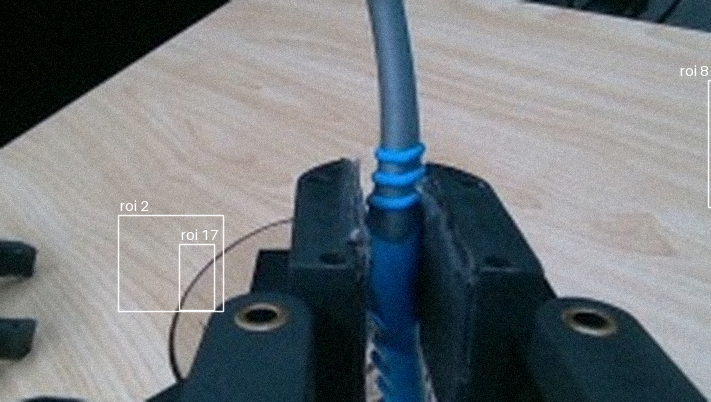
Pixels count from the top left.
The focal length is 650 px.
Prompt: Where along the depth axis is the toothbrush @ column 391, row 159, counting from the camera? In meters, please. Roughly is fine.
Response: 0.09 meters.

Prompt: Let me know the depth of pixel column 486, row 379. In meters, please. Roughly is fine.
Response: 0.08 meters.

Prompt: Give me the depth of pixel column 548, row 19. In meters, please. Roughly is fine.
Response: 0.47 meters.

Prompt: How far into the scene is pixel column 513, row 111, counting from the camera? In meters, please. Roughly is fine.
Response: 0.40 meters.

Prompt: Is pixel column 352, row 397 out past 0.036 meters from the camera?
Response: Yes.

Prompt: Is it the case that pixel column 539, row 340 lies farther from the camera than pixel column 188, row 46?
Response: No.

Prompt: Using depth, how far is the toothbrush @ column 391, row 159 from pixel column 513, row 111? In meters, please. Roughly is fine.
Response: 0.33 meters.

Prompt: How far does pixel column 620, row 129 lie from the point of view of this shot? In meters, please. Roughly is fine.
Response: 0.36 meters.

